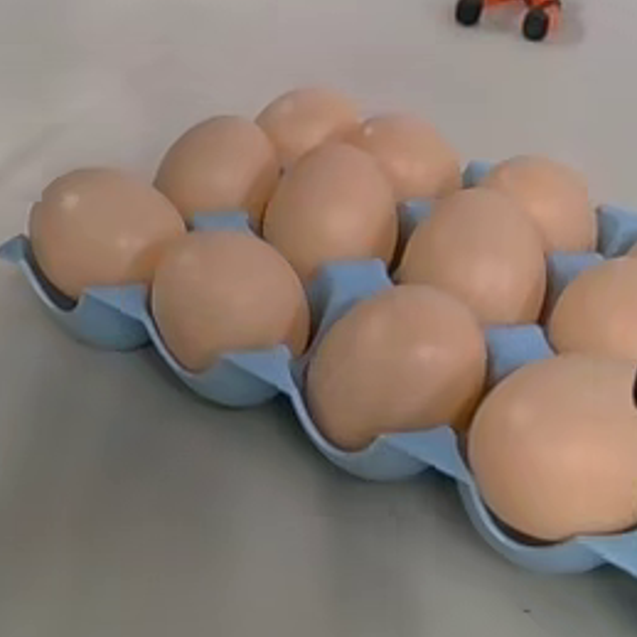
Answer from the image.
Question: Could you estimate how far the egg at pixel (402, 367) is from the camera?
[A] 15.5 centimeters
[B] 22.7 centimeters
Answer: B

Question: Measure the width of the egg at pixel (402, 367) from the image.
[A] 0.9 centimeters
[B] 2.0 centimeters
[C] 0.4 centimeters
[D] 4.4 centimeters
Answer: D

